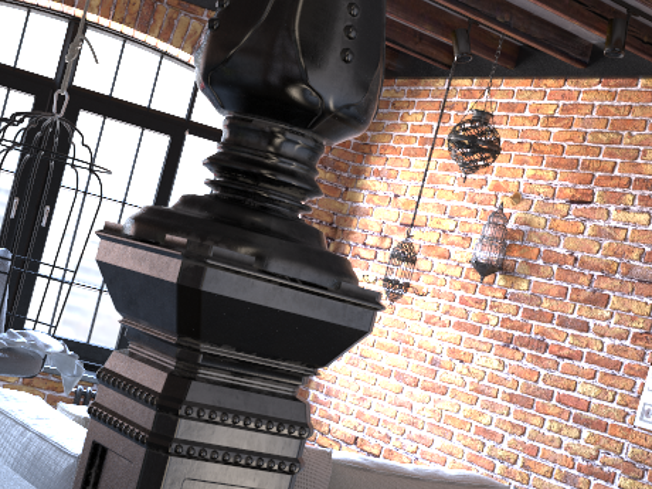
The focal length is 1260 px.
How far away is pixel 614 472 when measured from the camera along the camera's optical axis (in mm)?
5196

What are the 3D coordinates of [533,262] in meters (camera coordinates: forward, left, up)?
(5.93, -0.99, -0.09)

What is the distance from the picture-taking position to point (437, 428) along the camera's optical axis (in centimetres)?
620

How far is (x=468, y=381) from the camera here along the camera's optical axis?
6.10m

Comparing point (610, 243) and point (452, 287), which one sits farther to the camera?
point (452, 287)

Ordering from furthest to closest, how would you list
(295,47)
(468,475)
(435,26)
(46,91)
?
(46,91) > (435,26) > (468,475) > (295,47)

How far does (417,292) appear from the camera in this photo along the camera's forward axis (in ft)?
21.6

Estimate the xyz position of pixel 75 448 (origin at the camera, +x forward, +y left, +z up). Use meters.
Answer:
(3.69, 0.73, -0.60)

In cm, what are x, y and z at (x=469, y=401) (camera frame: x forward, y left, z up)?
(605, -70, -76)

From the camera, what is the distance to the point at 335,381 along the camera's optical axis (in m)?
7.02

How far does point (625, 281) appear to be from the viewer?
5413 millimetres

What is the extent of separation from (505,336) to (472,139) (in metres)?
0.95

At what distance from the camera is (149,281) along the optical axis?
107 centimetres

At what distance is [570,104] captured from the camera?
236 inches

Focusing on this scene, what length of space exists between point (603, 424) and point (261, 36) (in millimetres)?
4517

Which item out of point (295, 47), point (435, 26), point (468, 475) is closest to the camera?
point (295, 47)

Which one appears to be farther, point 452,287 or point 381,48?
point 452,287

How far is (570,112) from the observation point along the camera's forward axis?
19.6 ft

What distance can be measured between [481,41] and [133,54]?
39446mm

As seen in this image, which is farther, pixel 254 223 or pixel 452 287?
pixel 452 287

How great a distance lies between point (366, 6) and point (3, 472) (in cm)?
126

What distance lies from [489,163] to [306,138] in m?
4.88

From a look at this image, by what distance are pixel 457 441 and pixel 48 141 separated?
288cm
